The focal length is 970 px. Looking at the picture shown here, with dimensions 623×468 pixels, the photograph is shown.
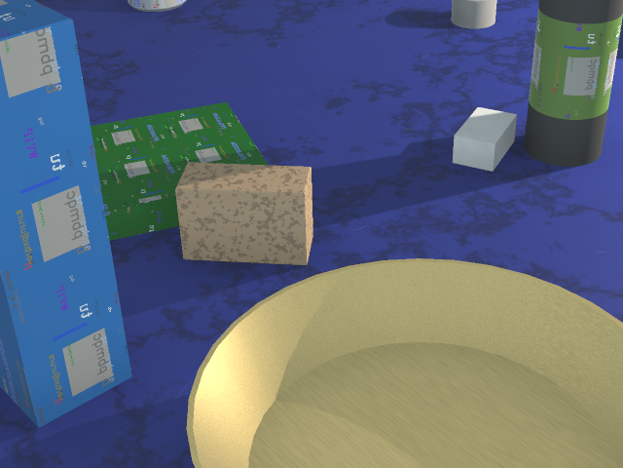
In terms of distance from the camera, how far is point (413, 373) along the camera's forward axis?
549 mm

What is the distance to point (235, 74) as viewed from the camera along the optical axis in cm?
91.0

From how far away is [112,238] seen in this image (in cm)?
67.9

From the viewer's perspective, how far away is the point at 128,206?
0.671 meters

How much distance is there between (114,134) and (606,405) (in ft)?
1.416

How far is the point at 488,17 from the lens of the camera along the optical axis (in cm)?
98.6

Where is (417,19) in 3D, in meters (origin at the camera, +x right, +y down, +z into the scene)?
(0.110, -0.224, 1.017)

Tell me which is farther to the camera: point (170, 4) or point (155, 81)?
point (170, 4)

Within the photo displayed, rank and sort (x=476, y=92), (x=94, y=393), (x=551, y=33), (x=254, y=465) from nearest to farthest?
(x=254, y=465), (x=94, y=393), (x=551, y=33), (x=476, y=92)

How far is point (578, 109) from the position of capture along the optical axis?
723mm

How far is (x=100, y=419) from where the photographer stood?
0.530 m

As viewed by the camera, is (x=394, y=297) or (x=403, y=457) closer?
(x=403, y=457)

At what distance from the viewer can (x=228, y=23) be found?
3.342 feet

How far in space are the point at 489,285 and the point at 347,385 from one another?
10.1cm

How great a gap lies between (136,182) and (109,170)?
3.0 cm

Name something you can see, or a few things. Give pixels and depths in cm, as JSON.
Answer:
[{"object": "box", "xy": [245, 213], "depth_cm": 63.0}]

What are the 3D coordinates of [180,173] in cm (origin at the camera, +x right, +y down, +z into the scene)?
(-9.5, -4.4, 70.7)

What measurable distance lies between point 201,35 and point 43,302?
55.4 centimetres
